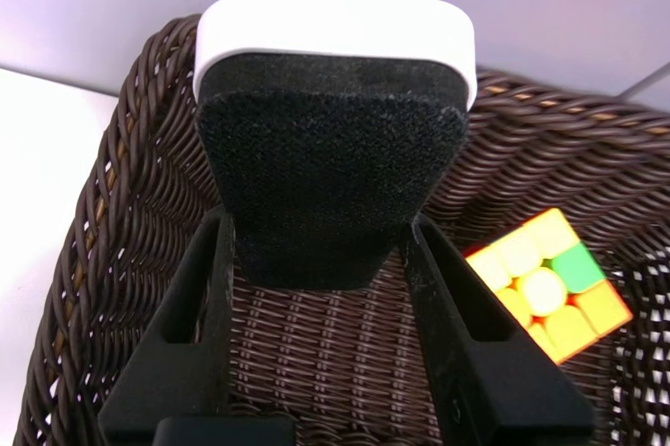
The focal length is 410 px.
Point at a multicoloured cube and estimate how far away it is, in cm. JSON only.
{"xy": [536, 266], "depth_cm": 17.8}
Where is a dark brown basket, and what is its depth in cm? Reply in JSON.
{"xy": [579, 153], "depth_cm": 16.7}
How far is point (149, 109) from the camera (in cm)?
15.2
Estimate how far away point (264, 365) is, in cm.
22.5
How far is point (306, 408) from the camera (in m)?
0.221
